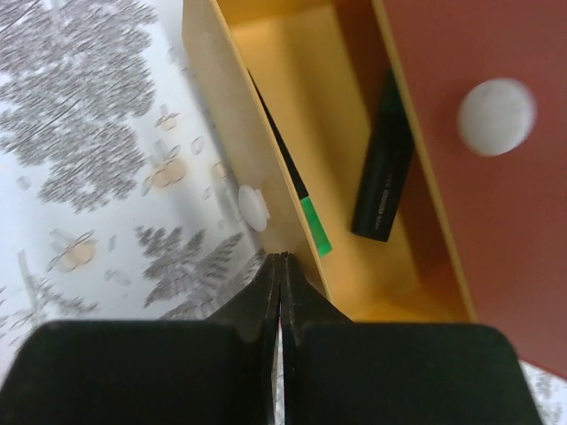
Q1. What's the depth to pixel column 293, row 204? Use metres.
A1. 0.121 metres

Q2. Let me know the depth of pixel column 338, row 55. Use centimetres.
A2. 20.5 centimetres

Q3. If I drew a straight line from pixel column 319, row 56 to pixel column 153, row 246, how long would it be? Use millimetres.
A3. 142 millimetres

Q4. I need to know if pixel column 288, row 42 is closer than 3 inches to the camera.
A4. no

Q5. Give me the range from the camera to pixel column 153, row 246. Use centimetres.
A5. 17.8 centimetres

